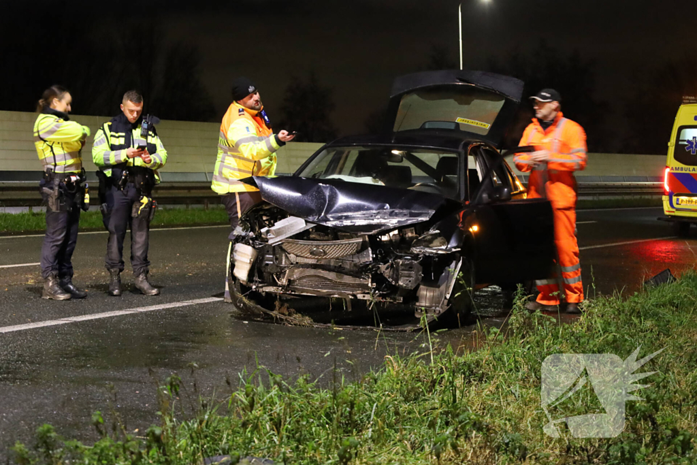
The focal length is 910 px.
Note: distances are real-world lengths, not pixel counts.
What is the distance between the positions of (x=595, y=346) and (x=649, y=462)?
1683mm

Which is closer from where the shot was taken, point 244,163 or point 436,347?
point 436,347

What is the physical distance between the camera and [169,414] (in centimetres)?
383

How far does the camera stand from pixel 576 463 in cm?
380

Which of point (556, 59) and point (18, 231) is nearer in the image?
point (18, 231)

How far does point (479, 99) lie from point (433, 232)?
100 inches

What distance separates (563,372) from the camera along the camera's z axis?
5.12 metres

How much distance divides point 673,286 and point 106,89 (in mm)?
51146

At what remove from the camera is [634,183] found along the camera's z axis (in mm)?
33188

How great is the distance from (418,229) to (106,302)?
9.83 ft

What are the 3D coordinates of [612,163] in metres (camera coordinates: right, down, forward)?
(10.26, -2.67, 35.44)

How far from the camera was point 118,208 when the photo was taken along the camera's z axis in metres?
8.36

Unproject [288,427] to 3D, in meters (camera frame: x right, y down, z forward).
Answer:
(-0.26, 0.84, 3.92)

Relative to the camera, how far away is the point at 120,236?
8430 millimetres

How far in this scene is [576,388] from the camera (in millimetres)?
4641

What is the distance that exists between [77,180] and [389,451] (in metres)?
5.31

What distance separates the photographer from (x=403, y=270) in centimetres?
662

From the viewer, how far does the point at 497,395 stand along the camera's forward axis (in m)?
4.58

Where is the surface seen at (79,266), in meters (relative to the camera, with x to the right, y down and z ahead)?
(-3.04, 0.38, 10.30)

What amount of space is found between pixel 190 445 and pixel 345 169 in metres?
4.72

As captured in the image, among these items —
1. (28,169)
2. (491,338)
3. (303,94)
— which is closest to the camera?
(491,338)

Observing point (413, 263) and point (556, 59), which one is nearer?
point (413, 263)

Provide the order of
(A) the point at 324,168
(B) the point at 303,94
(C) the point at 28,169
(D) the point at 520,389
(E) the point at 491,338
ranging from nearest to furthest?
(D) the point at 520,389 → (E) the point at 491,338 → (A) the point at 324,168 → (C) the point at 28,169 → (B) the point at 303,94
